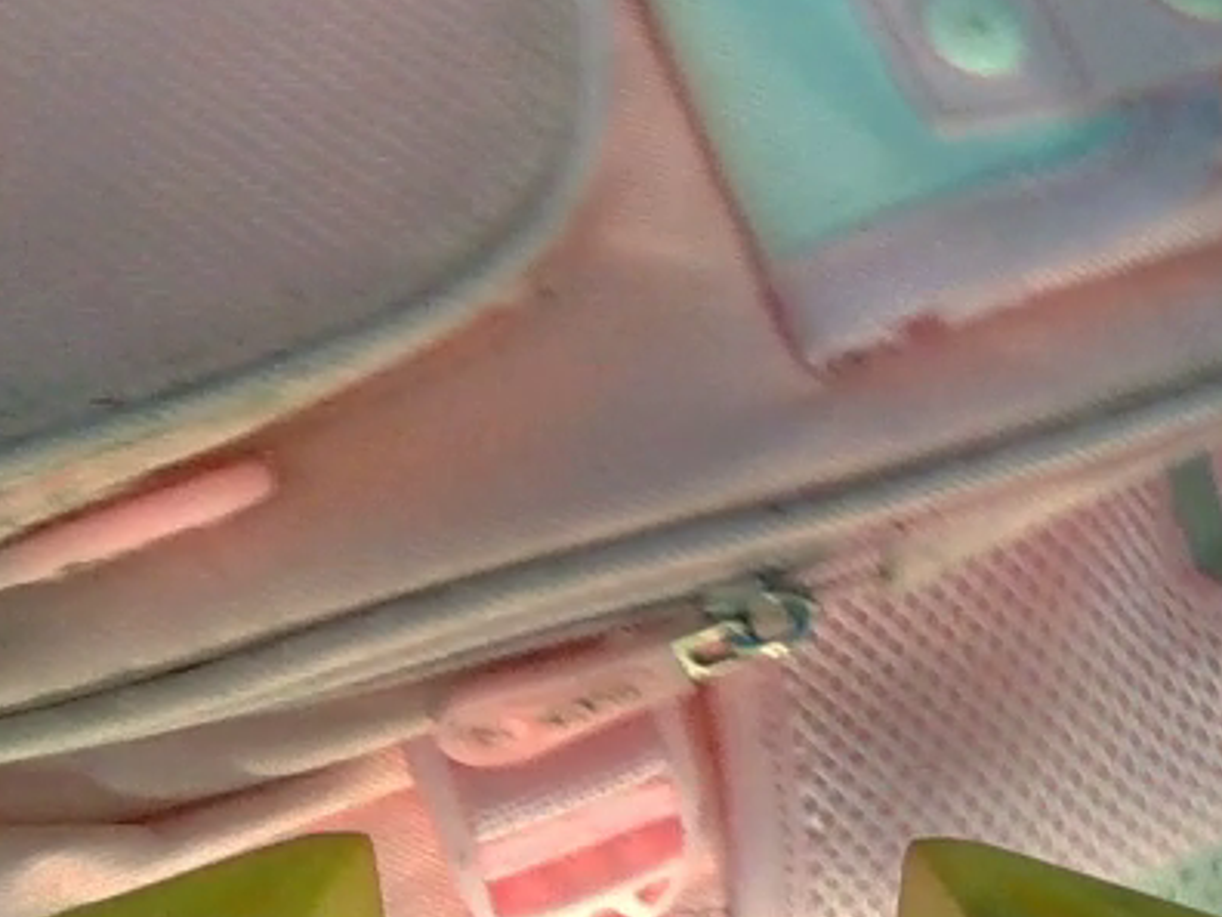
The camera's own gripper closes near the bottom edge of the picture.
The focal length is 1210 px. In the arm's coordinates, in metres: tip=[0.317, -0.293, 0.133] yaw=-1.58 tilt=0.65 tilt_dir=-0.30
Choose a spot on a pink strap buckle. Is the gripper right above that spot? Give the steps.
Pink strap buckle: pixel (575, 832)
Where the gripper would land: (549, 812)
Offset right in the image ≈ 0.003 m
Offset up in the image ≈ -0.003 m
Image right, in the arm's axes = (cos(yaw), sin(yaw)) = (cos(-1.58), sin(-1.58)) = (-0.009, -1.000)
Image up, in the arm's axes = (-sin(yaw), cos(yaw)) = (1.000, -0.009)
Move = offset right × image right + offset up × image up = 0.003 × (-0.009, -1.000) + (-0.003) × (1.000, -0.009) = (-0.003, -0.003) m
New position = tip + move = (0.317, -0.293) + (-0.003, -0.003) = (0.314, -0.296) m
Distance to move = √((-0.003)² + (-0.003)²) = 0.004 m
Lined up (within 0.02 m)? 0.004 < 0.02, so yes
